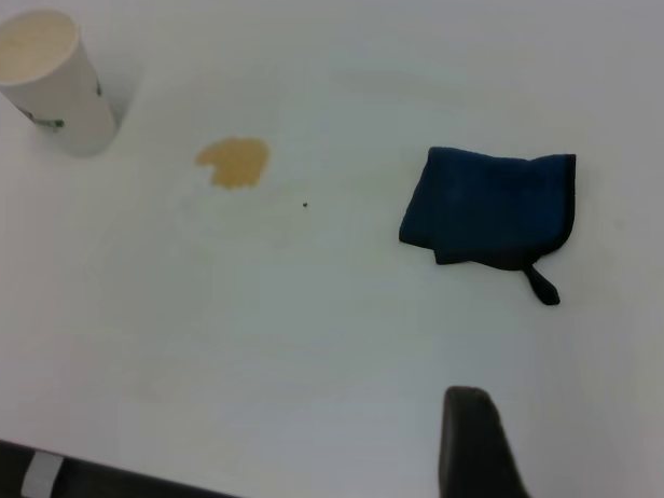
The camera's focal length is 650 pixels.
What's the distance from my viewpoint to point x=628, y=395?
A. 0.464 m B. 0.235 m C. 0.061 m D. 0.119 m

A

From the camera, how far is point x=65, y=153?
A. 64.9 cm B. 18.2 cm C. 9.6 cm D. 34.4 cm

A

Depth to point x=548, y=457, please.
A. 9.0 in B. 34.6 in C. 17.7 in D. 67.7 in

C

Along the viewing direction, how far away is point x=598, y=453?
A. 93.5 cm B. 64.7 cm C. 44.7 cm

C

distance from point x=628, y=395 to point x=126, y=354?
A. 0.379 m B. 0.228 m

A

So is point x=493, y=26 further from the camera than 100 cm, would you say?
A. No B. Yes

A

